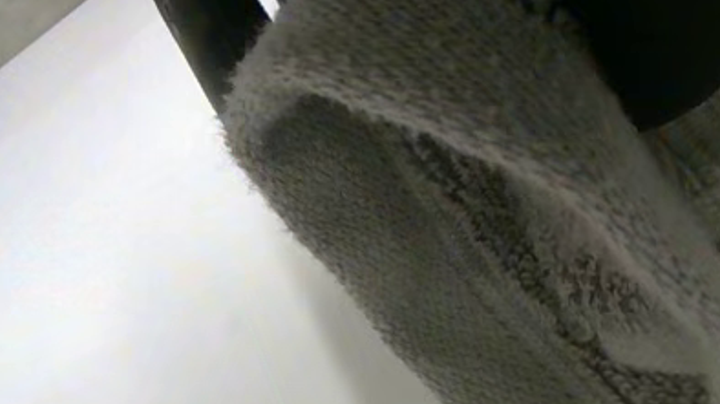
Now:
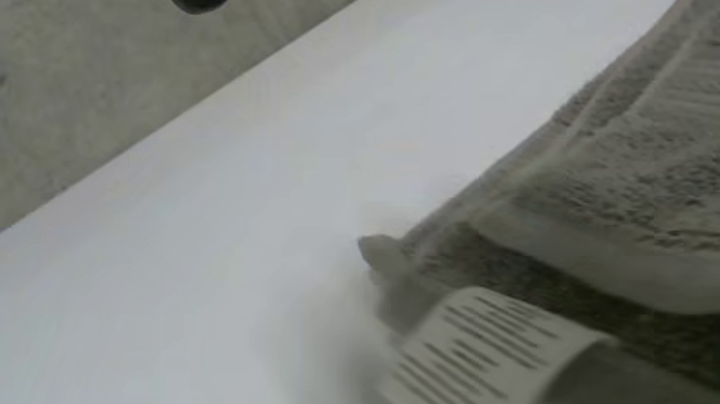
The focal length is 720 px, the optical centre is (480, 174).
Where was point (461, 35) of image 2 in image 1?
out of view
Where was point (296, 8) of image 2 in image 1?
out of view
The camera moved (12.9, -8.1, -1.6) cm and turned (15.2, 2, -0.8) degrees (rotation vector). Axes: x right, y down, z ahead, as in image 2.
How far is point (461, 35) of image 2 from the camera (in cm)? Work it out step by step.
Same point in image 1: out of view, so can't triangulate
Depth by eye ≈ 46.6 cm
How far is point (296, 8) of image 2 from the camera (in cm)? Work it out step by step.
Same point in image 1: out of view, so can't triangulate
Depth by eye ≈ 67.6 cm
